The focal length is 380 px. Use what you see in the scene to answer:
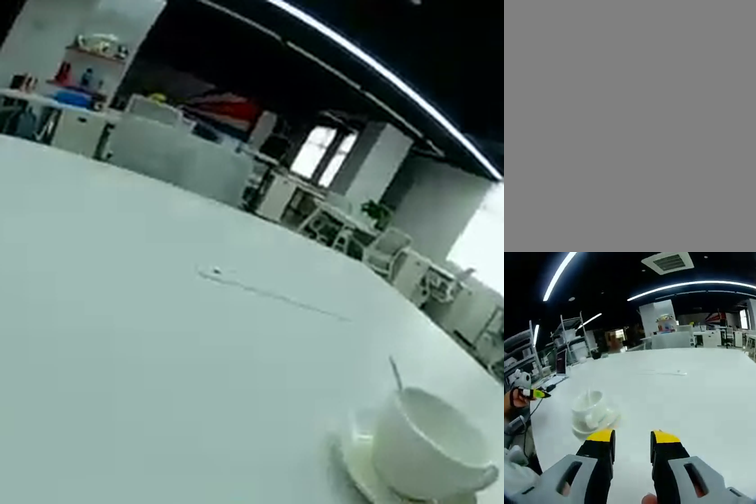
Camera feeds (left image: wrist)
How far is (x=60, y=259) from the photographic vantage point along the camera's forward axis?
0.39 meters

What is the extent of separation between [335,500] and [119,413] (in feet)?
0.54

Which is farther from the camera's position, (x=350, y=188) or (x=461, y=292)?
(x=350, y=188)

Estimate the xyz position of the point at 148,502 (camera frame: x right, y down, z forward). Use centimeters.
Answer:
(-6.3, 13.1, 17.0)

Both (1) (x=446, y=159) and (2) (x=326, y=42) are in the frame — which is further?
(1) (x=446, y=159)

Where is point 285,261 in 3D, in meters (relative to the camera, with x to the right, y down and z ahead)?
(0.069, 0.021, 0.788)

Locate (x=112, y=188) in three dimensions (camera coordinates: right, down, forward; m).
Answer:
(-0.289, -0.142, 0.749)

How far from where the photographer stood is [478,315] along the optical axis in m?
4.58

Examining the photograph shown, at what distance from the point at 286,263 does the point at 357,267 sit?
0.46m

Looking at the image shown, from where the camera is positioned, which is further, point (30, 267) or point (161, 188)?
point (161, 188)

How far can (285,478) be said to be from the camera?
0.754 ft

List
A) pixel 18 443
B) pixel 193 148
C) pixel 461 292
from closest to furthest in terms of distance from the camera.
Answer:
pixel 18 443 < pixel 193 148 < pixel 461 292

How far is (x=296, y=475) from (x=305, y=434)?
0.06 metres

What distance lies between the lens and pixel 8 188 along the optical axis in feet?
1.68

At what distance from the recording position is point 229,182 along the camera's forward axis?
1215mm

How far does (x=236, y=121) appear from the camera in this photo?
18.339 feet

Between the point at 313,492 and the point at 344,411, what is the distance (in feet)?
0.44

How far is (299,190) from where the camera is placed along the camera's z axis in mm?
5850

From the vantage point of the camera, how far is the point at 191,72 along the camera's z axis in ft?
16.74

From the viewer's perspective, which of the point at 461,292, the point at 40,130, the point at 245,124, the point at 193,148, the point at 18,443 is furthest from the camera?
the point at 245,124

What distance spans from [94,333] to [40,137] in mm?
4695

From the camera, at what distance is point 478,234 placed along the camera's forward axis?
5170mm

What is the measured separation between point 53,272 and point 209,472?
0.26 m
